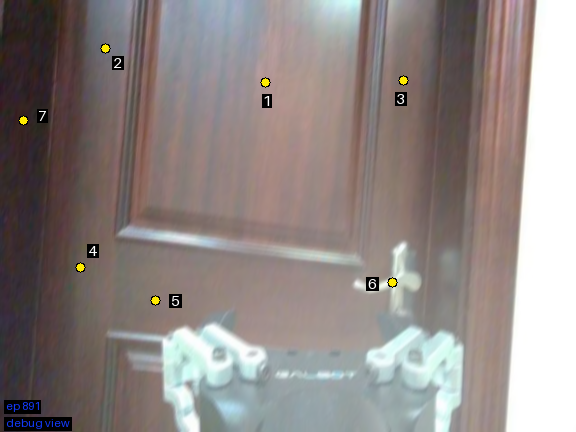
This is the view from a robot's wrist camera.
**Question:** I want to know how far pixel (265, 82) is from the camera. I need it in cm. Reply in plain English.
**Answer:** Roughly 52.6 cm.

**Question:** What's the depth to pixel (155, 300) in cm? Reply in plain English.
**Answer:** Somewhere near 50.2 cm.

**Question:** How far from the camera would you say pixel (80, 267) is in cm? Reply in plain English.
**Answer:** Around 49.1 cm.

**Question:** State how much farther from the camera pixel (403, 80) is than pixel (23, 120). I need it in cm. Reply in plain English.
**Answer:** It's 10.8 cm farther away.

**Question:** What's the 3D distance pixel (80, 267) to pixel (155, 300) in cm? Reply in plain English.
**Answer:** It's about 13.0 cm.

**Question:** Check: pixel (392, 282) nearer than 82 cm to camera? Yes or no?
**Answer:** Yes

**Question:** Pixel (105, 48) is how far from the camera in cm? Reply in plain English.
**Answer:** Maybe 50.1 cm.

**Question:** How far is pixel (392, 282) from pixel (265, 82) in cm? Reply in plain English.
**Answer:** Best guess: 34.7 cm.

